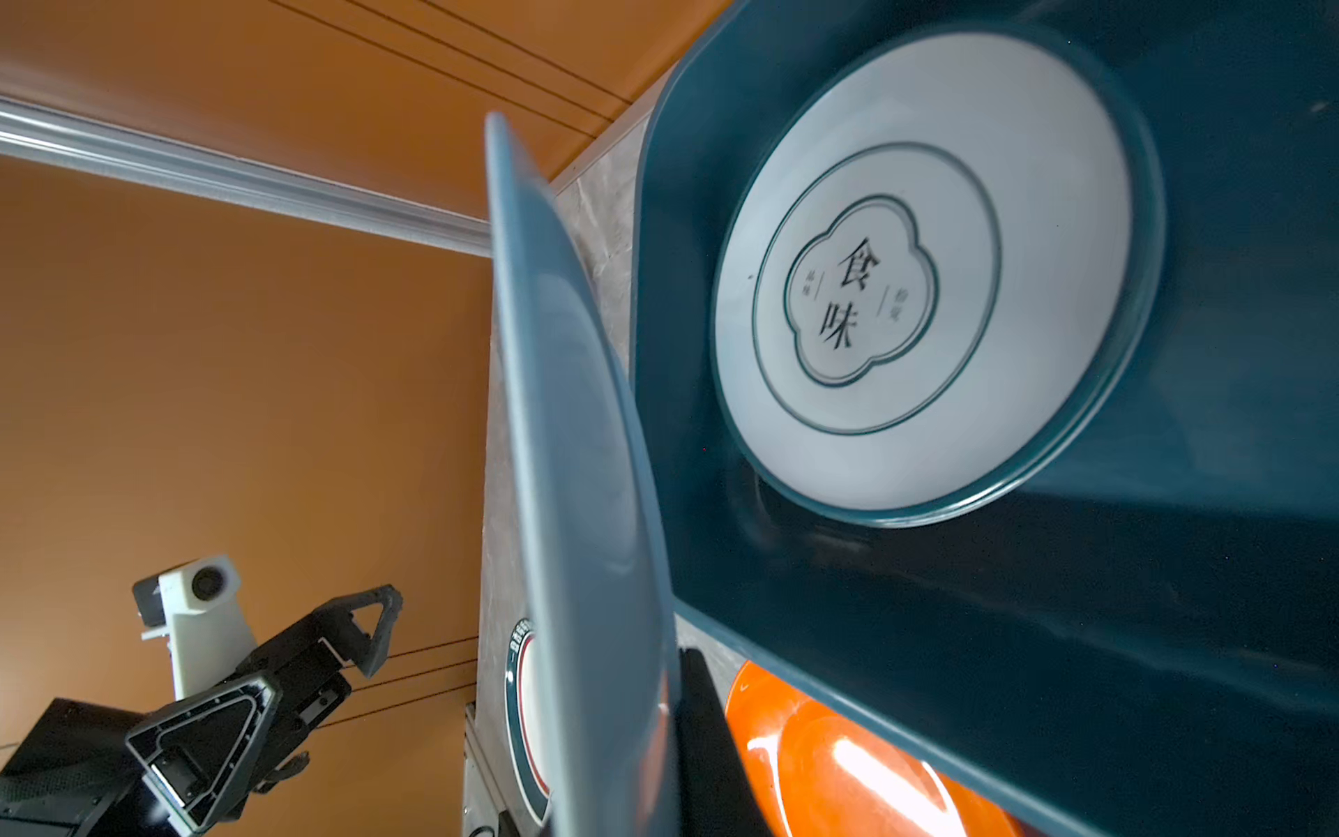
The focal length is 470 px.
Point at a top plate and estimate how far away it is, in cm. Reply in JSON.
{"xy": [936, 283], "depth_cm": 16.7}
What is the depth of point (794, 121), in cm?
21.7
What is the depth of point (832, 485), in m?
0.193
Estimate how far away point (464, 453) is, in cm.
75.4
